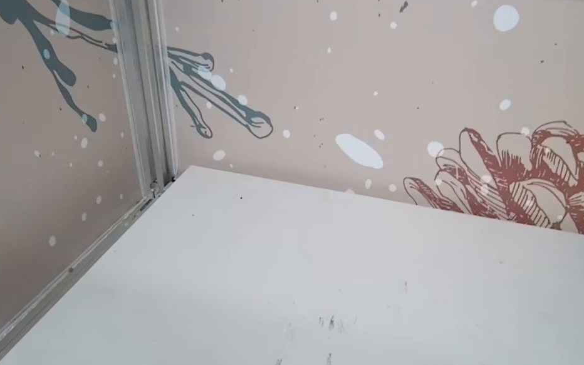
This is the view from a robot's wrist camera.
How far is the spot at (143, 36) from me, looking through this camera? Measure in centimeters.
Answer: about 51.8 centimeters
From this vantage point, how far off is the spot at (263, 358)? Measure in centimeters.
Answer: about 31.8 centimeters
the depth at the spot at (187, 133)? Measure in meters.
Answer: about 0.579 meters
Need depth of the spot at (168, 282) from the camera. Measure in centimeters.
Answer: about 38.6 centimeters
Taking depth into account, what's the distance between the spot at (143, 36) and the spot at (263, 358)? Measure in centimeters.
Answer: about 38.1 centimeters
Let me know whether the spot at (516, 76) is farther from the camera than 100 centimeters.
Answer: no
